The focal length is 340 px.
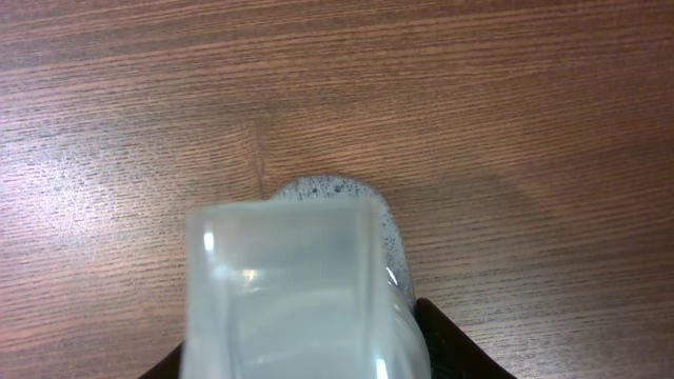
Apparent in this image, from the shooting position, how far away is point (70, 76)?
0.608ft

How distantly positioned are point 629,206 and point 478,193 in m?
0.088

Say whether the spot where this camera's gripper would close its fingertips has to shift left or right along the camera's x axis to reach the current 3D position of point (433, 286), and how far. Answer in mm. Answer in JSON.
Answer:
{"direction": "right", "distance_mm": 57}

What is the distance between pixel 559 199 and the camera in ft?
0.633

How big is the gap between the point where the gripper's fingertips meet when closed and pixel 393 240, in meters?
0.101

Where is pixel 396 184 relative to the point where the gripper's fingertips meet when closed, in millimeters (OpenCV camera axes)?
(35, -37, 96)

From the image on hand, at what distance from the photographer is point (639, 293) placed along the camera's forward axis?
196mm

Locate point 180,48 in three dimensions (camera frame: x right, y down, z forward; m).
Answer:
(-0.084, -0.076, 0.186)

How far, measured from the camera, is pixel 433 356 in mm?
73

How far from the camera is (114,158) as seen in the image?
0.614 ft

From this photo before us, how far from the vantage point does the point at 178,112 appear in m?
0.187

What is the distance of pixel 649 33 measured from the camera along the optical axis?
191 millimetres

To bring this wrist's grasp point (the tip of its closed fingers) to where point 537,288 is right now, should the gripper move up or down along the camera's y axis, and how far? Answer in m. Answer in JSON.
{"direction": "down", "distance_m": 0.023}

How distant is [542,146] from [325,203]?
12.7cm

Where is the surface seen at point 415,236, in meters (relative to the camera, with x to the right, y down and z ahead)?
(0.046, 0.027, 0.192)

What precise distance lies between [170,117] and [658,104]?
0.275m

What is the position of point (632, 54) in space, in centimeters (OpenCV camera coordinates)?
(16.9, -7.6, 19.1)

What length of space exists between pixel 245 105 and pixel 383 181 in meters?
0.087

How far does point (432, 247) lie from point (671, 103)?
0.159m

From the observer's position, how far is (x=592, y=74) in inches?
7.52

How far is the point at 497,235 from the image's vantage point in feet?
0.633

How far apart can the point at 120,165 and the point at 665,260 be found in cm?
31.4
